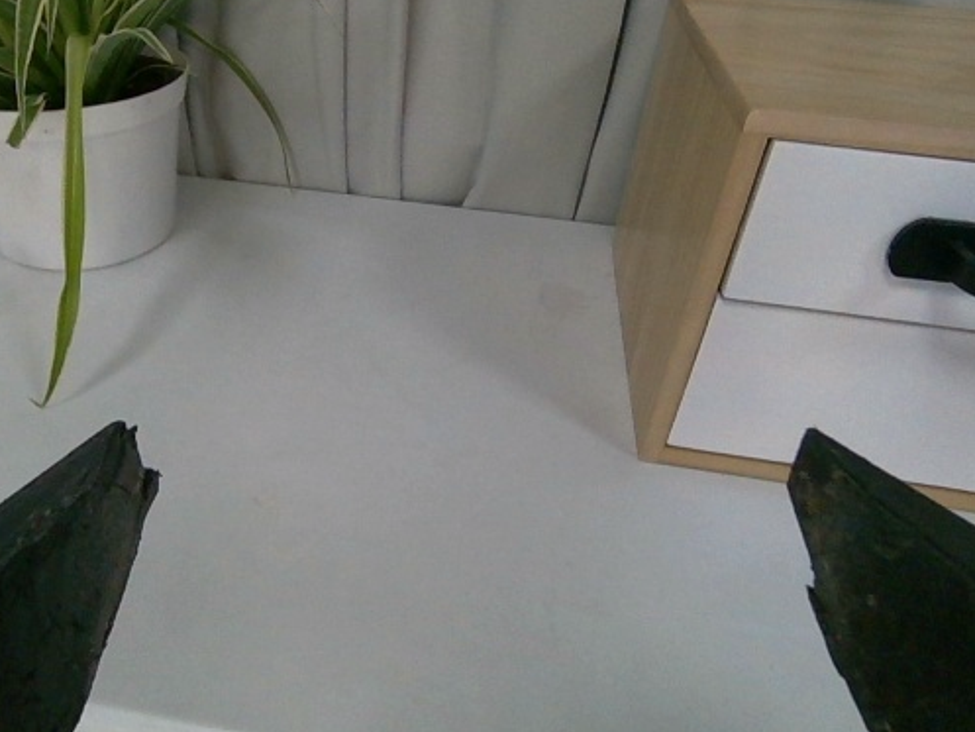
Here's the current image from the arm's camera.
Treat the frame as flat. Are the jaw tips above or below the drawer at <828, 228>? below
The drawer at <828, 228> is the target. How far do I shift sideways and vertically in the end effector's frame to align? right: 7.5 in; down: 2.9 in
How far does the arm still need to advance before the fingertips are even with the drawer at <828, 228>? around 9.5 in
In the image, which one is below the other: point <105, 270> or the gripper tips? the gripper tips
